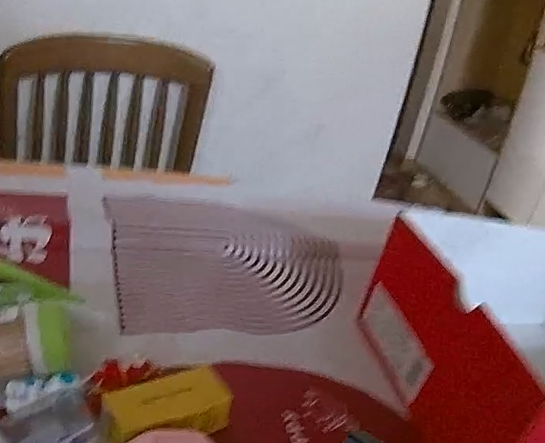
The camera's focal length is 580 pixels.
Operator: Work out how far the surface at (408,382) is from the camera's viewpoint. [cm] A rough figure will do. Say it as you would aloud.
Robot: forty-three centimetres
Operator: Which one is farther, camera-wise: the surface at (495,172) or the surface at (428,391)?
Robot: the surface at (495,172)
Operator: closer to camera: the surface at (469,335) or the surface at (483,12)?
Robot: the surface at (469,335)
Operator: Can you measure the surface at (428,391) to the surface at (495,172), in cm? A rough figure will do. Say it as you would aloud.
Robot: two hundred sixty centimetres
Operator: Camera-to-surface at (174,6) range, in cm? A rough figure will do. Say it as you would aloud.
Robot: one hundred twenty centimetres
